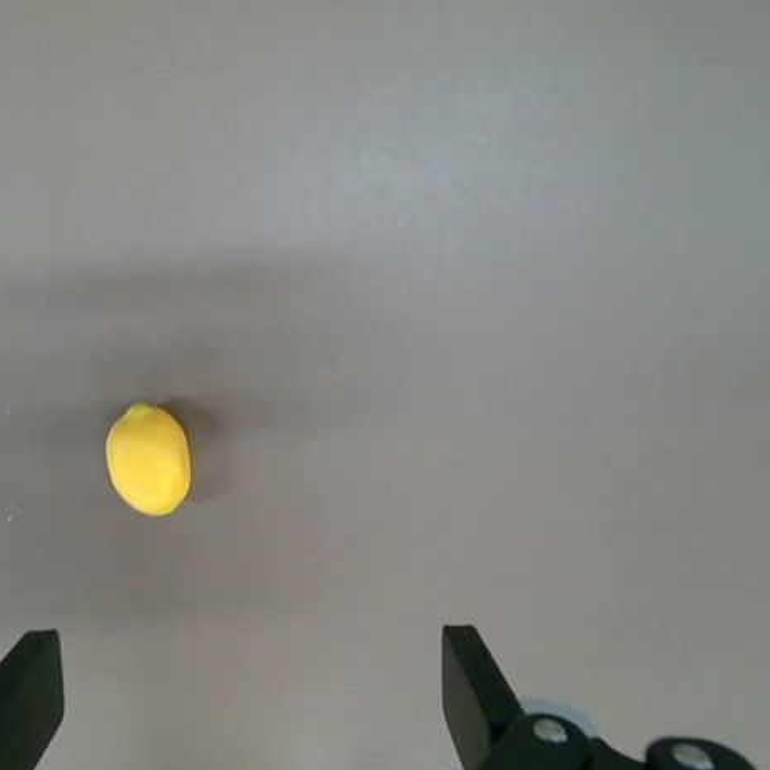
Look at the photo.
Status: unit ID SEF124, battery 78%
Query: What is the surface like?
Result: It is a plain, smooth grey surface with soft shadows and a faint sheen.
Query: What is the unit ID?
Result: The unit ID is SEF124.
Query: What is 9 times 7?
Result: It's 63
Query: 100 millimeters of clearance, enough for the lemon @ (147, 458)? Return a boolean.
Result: True
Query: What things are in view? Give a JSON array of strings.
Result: ["yellow lemon", "black gripper fingers"]
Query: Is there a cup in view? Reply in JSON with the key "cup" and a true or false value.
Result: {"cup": false}
